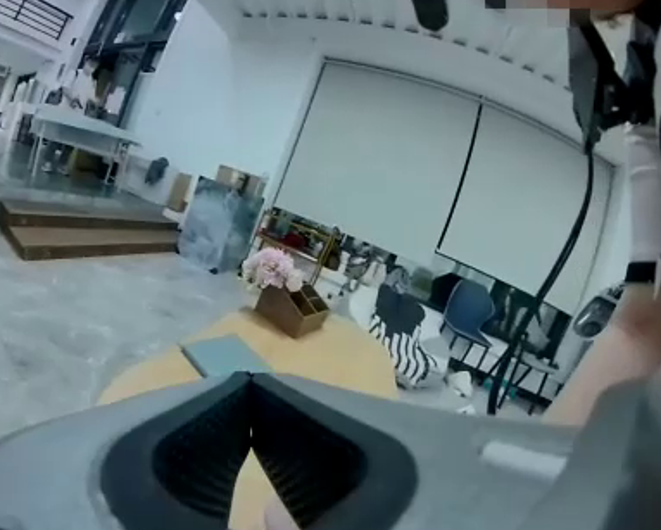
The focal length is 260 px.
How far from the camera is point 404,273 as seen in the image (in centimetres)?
269.1

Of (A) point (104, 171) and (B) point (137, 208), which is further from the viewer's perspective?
(A) point (104, 171)

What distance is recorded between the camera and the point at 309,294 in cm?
91.1

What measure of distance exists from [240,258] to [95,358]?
1.885 metres

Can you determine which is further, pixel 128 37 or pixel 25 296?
pixel 128 37

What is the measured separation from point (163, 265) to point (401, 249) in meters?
2.268

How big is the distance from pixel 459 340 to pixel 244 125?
3.119m

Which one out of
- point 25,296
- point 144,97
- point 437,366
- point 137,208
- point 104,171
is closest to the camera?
point 25,296

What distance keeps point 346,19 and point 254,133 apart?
5.404 feet

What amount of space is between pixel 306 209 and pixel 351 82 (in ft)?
5.103

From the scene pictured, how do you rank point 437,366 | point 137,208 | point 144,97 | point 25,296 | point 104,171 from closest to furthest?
1. point 25,296
2. point 437,366
3. point 137,208
4. point 104,171
5. point 144,97

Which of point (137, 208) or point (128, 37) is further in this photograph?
point (128, 37)

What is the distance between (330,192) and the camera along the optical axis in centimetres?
275.2

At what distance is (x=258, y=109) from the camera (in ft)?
8.417

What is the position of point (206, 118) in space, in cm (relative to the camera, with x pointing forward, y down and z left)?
(264.4, -183.6, 144.6)

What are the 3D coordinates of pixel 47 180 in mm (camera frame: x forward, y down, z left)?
(1485, -823, 2726)

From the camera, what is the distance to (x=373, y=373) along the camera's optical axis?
2.472 feet

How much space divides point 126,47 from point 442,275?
21.205ft

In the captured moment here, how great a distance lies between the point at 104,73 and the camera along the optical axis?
3.129m

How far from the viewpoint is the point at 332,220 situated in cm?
277.2

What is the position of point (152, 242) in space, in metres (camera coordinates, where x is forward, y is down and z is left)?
(1.944, -0.186, 1.569)

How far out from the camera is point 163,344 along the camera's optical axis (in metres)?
1.045

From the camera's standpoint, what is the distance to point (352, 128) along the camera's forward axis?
8.709 feet
